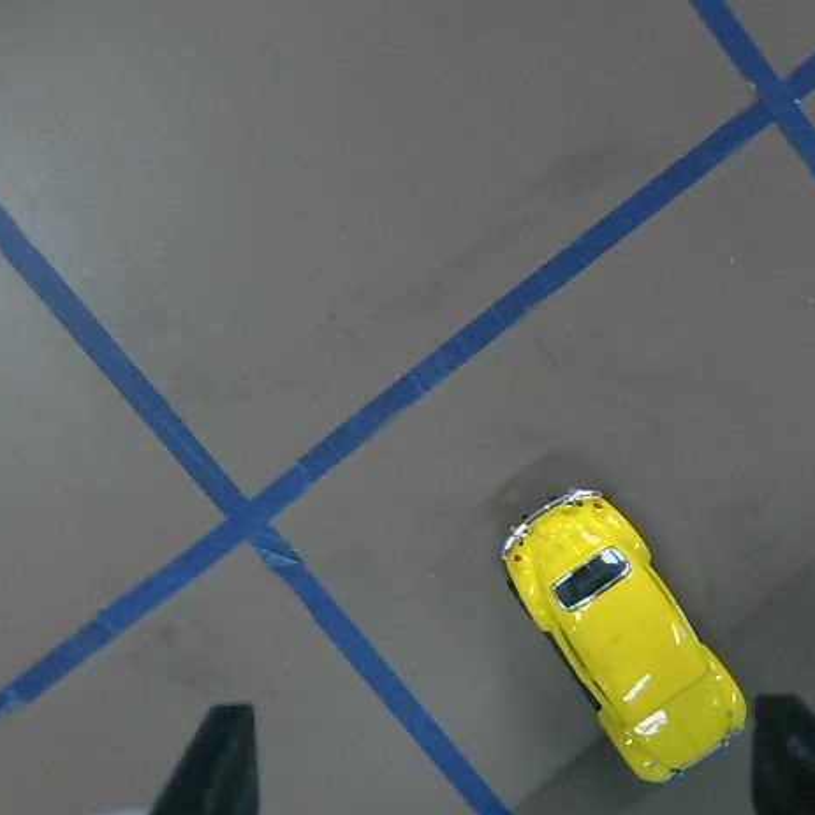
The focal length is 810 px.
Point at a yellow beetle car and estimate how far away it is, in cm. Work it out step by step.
Location: (671, 704)
Edges: (540, 509), (703, 756)
Size in the image = sqrt((703 - 540)^2 + (756 - 509)^2) = 296 px
Physical size ≈ 10.1 cm
Distance from the camera = focal length * physical size / size in the image = 810 * 10.1 / 296 = 27.6 cm
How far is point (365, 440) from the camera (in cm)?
29.1
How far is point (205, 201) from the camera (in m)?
0.279
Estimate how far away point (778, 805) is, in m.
0.135
